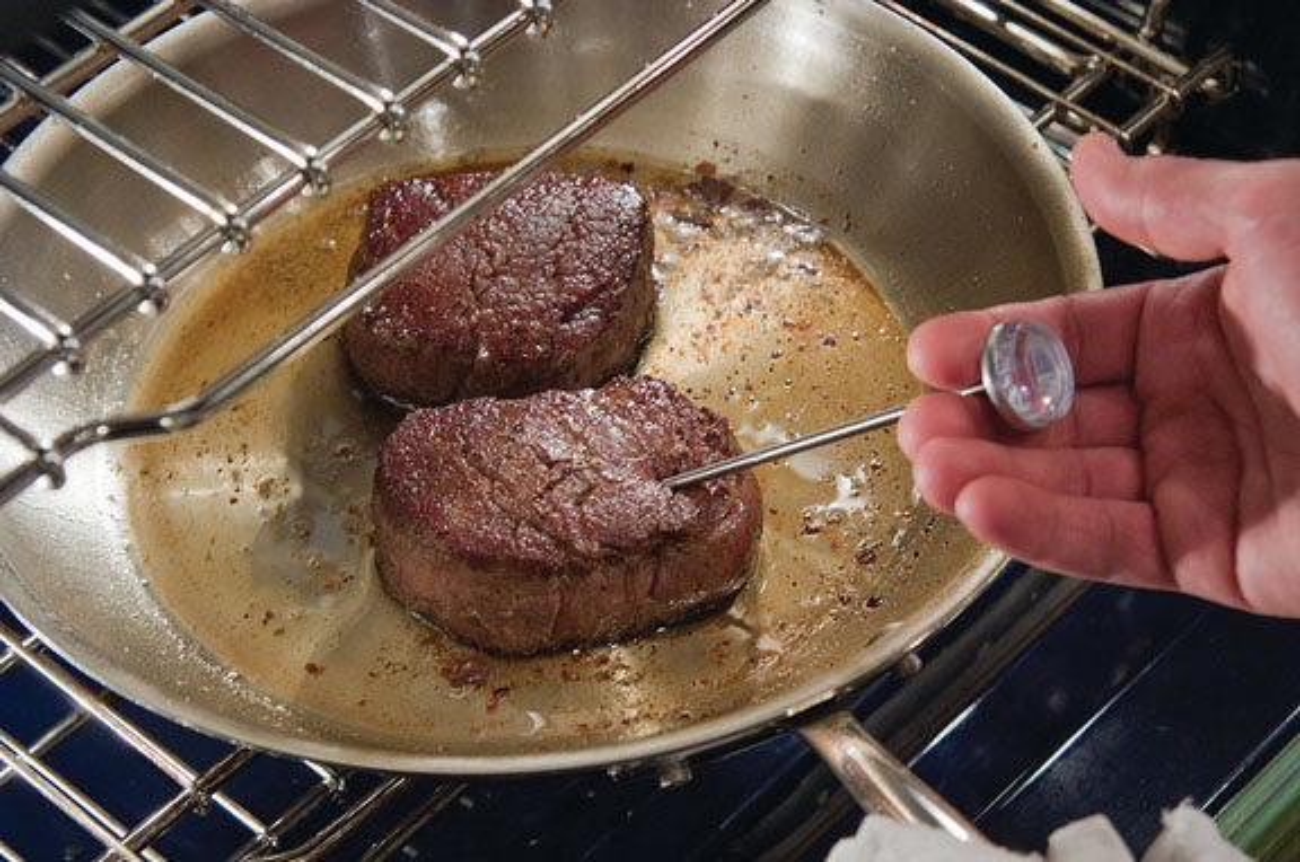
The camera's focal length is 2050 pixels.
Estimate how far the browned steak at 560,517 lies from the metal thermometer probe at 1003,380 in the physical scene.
Around 11.4 centimetres, point to point.
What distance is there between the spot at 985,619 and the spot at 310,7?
approx 26.5 centimetres
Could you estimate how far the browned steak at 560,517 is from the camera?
Estimated at 50.6 centimetres.
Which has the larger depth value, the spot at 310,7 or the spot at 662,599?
My answer is the spot at 310,7.
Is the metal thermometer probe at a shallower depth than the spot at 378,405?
yes
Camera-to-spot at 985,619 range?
The spot at 985,619 sits about 54.2 centimetres away.
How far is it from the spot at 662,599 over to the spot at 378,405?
10.8 centimetres or so.
